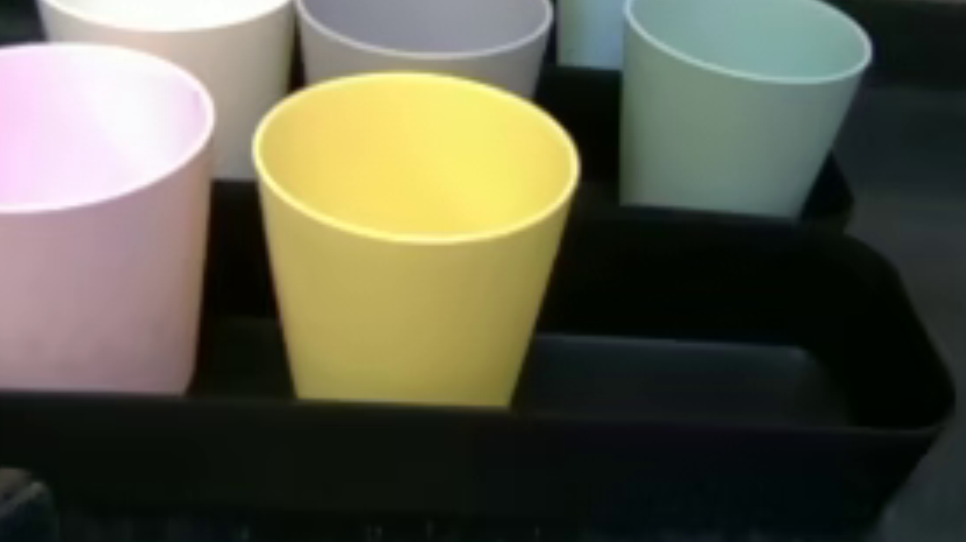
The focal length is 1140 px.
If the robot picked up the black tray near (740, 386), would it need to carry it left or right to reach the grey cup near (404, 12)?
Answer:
left
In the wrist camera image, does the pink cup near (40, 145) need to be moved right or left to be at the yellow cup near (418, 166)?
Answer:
right
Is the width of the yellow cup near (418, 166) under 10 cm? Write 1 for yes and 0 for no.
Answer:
1
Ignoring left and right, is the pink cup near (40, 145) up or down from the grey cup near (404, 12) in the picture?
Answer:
down
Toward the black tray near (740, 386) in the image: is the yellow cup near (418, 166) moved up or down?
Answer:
down
